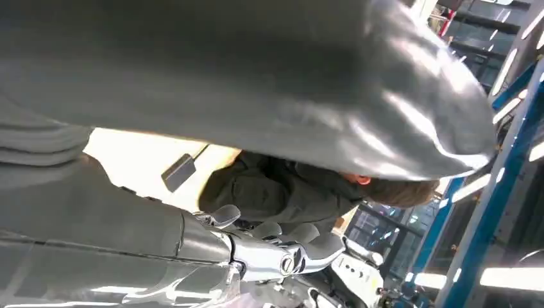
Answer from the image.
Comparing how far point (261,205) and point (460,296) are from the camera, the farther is point (460,296).
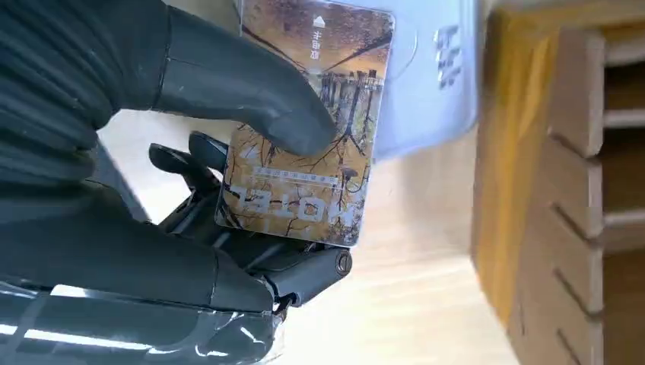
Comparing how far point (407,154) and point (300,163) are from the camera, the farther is point (407,154).
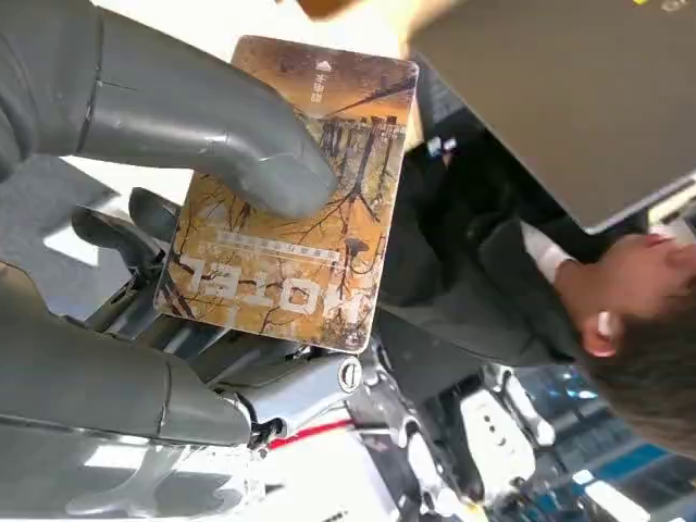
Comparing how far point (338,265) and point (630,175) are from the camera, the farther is point (630,175).
